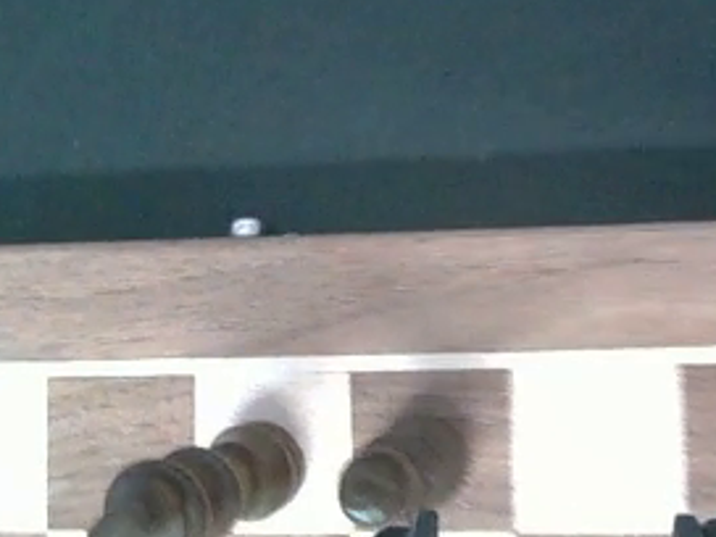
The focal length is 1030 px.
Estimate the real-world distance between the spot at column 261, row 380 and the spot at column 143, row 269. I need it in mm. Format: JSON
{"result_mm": 32}
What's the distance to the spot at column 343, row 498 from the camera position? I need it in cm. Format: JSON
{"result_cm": 15.4}
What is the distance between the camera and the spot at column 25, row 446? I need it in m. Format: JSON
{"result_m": 0.215}
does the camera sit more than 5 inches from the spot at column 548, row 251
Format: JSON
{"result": true}
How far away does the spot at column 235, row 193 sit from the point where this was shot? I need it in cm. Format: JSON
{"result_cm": 23.1}
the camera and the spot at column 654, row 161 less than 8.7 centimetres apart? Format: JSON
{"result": false}
